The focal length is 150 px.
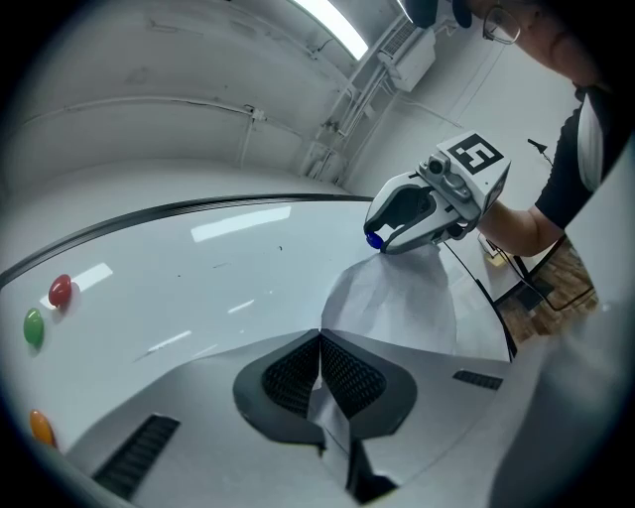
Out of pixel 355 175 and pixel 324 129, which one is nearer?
pixel 324 129

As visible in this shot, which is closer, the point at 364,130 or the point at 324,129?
the point at 324,129

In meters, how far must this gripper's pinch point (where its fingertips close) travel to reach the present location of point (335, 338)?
0.019

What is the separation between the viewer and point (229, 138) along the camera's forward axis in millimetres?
995

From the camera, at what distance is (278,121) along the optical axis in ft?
3.750

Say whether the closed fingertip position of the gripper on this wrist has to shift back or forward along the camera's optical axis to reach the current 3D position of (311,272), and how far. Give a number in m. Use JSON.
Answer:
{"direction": "forward", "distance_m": 0.048}

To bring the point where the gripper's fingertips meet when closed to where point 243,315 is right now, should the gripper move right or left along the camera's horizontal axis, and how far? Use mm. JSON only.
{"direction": "left", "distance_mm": 65}

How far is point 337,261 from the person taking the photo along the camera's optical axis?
0.609ft

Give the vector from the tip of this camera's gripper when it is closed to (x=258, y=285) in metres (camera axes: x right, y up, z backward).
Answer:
(-0.060, 0.026, -0.015)

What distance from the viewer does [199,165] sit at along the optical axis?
3.079 feet

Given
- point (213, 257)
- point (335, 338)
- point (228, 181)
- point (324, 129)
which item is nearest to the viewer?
point (335, 338)

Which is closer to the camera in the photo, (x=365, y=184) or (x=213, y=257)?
(x=213, y=257)

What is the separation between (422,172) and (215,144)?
1539mm

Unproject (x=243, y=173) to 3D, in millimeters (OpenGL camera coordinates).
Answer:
(-672, 734, -1178)

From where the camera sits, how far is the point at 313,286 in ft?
0.491

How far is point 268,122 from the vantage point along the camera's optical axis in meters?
1.047

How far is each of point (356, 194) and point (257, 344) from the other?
257.4cm

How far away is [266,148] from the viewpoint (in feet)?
4.247

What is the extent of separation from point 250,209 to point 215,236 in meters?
0.066

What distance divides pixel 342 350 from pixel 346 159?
8.556 feet

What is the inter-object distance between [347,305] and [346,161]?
2557mm

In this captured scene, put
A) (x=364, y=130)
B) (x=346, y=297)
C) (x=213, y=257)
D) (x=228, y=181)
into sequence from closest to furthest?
(x=213, y=257)
(x=346, y=297)
(x=228, y=181)
(x=364, y=130)

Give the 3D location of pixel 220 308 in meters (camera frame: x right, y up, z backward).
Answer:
(-0.074, -0.041, -0.099)

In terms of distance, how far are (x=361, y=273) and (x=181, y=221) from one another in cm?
22.0

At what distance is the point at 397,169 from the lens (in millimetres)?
1834

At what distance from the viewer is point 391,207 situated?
7.55 inches

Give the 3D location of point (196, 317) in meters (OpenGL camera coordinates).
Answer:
(-0.087, -0.046, -0.086)
